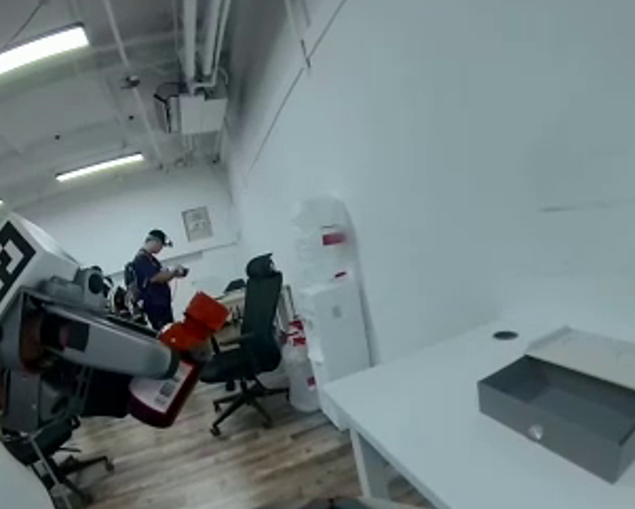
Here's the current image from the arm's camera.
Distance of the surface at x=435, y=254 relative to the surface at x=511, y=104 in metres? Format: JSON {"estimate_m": 0.5}
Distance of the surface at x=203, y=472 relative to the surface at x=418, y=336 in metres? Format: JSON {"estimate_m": 1.2}
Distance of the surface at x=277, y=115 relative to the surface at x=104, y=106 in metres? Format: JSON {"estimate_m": 2.3}
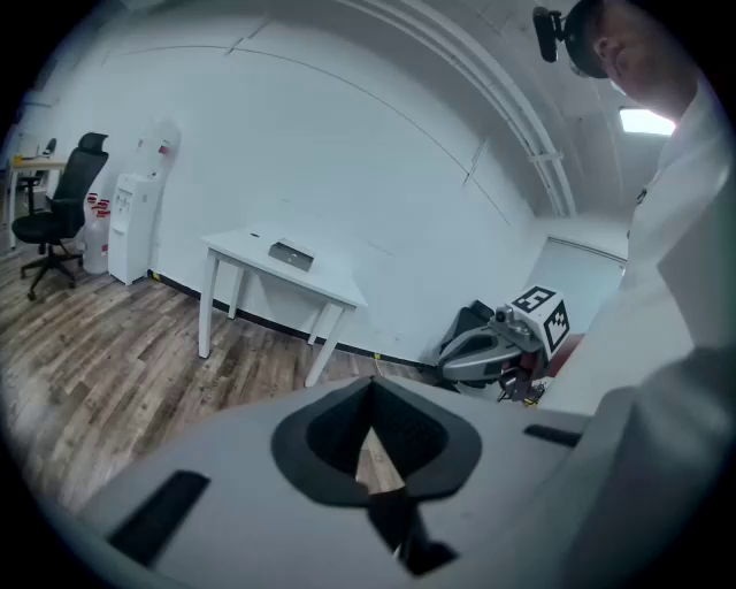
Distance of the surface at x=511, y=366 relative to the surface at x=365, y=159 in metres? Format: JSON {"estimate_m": 1.3}
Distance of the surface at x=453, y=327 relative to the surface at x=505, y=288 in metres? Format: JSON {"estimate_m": 0.8}
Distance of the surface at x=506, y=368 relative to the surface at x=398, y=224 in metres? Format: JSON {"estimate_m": 1.2}
